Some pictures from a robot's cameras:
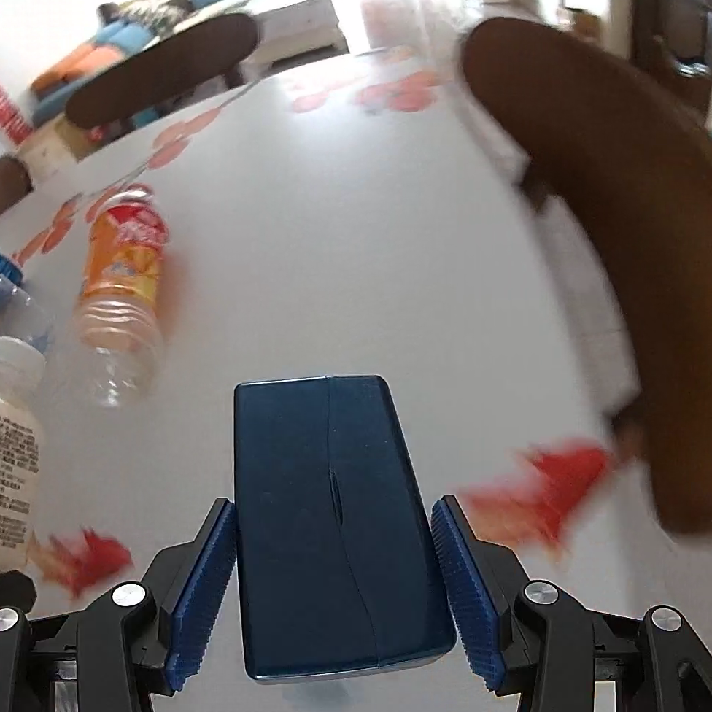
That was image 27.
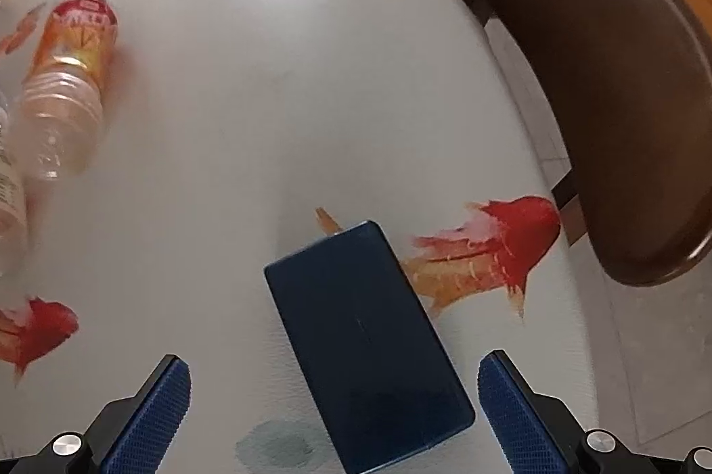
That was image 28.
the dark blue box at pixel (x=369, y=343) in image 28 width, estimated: 5.2 centimeters
